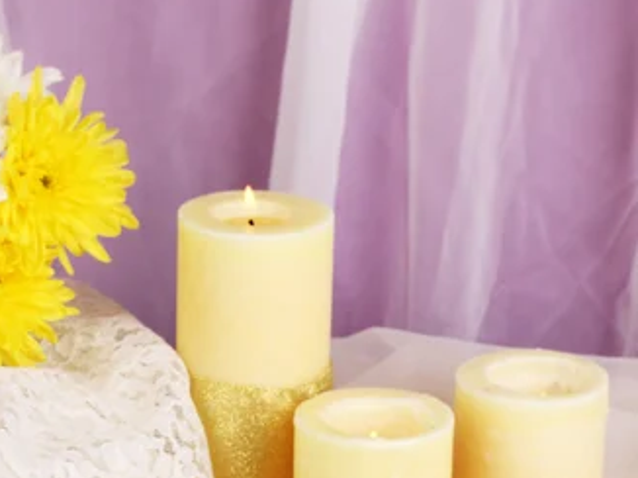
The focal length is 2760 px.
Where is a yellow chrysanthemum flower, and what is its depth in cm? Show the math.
Location: (63, 175)
Opposite edges: (38, 73), (96, 259)
Span in pixels = √((96 - 38)² + (259 - 73)²) = 195 px
Physical span ≈ 8.6 cm
Distance from the camera = focal length · physical span / span in pixels = 2760 · 8.6 / 195 = 121.7 cm
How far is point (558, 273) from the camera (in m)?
1.501
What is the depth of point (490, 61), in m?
1.445
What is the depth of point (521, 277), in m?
1.507
